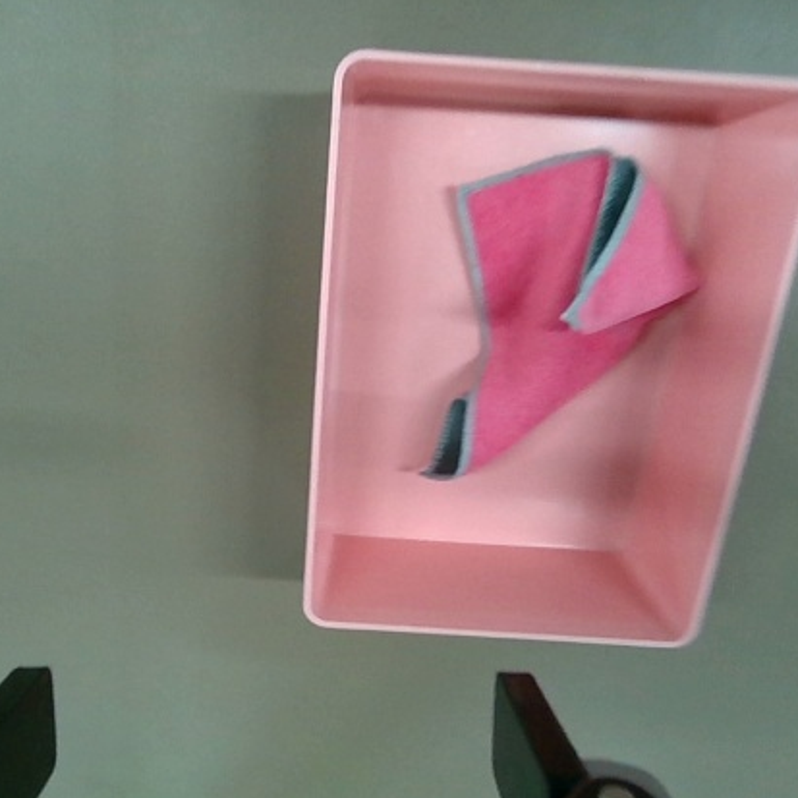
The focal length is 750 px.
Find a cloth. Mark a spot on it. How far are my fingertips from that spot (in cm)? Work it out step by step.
Where the fingertips would meet: at (282, 688), depth ≈ 16.4 cm
Cloth: at (559, 319), depth ≈ 48.9 cm
Forward = object depth - fingertip depth = 48.9 - 16.4 = 32.5 cm
Right of the fingertips ≈ 16.0 cm
Down from the fingertips ≈ -12.3 cm
Total distance = √(forward² + right² + down²) = √(32.5² + 16.0² + (-12.3)²) = 38.3 cm
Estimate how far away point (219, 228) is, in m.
0.477
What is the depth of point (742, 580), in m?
0.552
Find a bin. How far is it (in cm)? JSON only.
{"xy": [325, 337], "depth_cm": 39.7}
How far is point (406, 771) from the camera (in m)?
0.620
